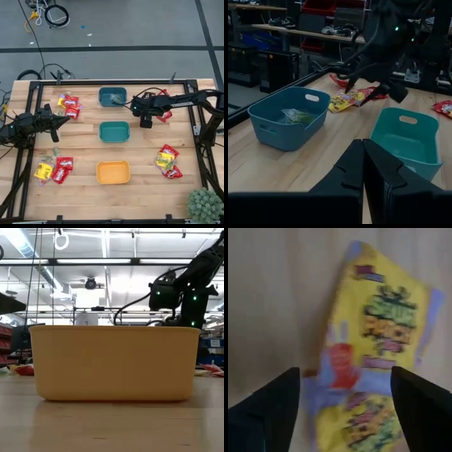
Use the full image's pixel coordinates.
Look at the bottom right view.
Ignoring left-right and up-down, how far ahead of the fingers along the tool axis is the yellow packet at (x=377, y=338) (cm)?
Roughly 2.1cm.
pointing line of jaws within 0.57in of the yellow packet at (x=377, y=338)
No.
